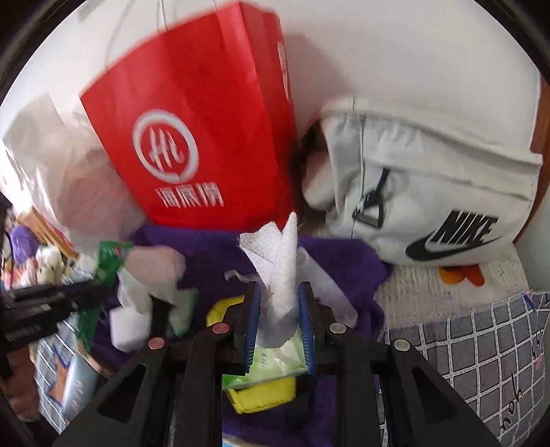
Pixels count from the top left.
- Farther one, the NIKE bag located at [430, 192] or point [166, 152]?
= point [166, 152]
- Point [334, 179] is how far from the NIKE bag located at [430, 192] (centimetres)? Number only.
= 9.8
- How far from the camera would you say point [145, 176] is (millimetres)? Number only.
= 218
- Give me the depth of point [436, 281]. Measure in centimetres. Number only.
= 20.5
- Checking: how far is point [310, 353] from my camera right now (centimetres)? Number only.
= 7.0
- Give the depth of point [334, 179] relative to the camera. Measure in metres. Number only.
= 0.206
